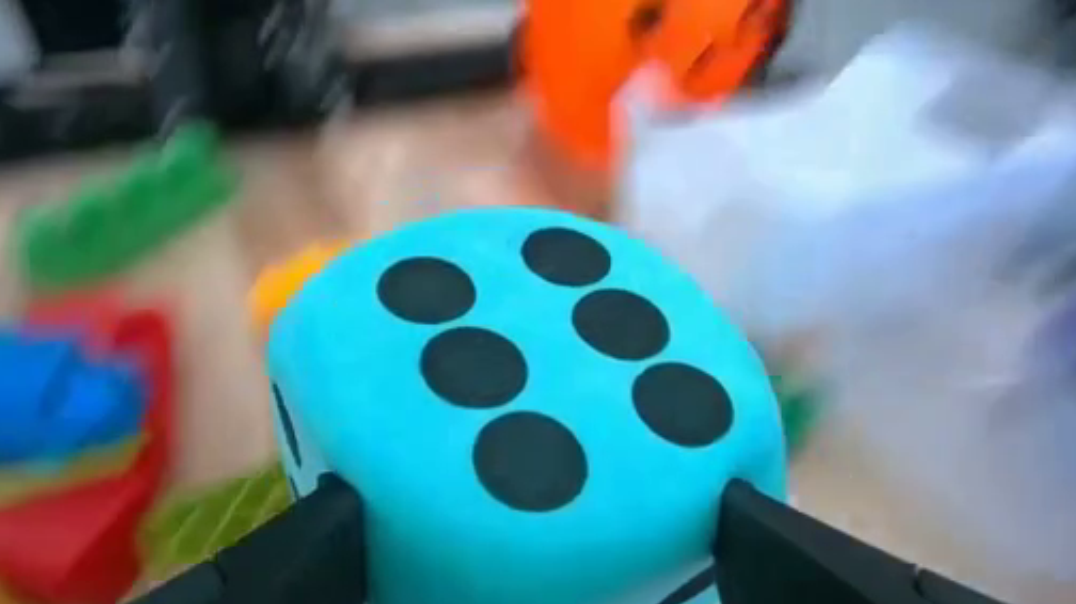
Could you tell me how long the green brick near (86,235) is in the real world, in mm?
About 124 millimeters.

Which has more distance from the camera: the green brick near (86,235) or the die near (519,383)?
The green brick lies farther out.

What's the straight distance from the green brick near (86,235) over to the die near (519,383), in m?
roughly 0.330 meters

